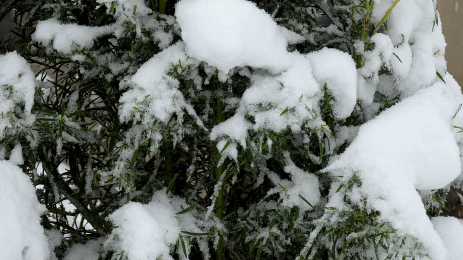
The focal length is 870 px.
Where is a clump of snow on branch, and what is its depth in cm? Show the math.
Position in the image: (230, 33)
Edges: (176, 13), (288, 56)
Span in the image = sqrt((288 - 176)^2 + (56 - 13)^2) = 120 px
True span ≈ 16.1 cm
Distance = focal length * true span / span in the image = 870 * 16.1 / 120 = 116.7 cm
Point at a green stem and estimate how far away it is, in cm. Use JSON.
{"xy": [220, 194], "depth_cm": 130.3}
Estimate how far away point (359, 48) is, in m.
1.290
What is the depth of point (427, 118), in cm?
124.4
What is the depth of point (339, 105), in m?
1.242
